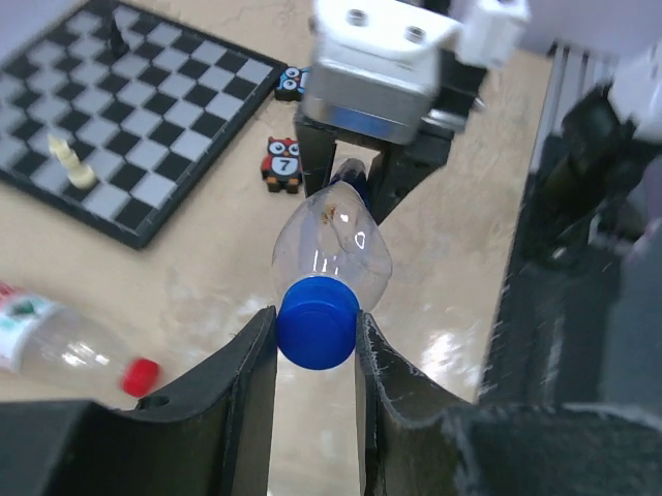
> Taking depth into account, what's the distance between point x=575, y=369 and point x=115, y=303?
46.7 centimetres
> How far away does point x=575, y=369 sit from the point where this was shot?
40.0 centimetres
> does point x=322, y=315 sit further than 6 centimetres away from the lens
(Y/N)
Y
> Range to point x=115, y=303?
40.3 centimetres
